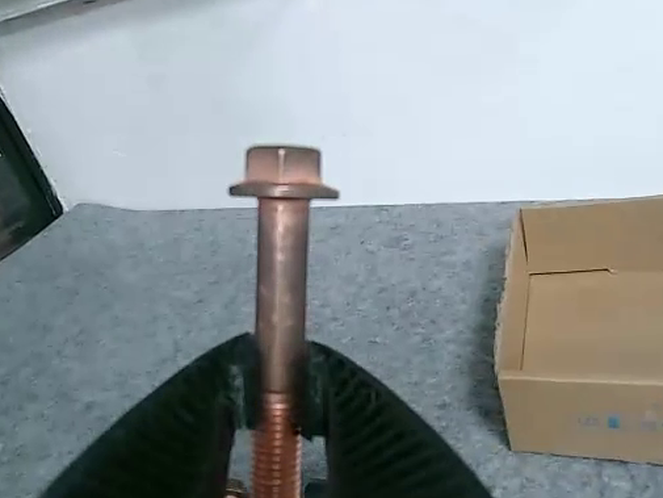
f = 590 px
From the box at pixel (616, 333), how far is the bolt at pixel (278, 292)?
28.9 centimeters

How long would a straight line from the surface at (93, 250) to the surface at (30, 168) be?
17.1 centimeters

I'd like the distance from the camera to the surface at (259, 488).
12.1 centimeters

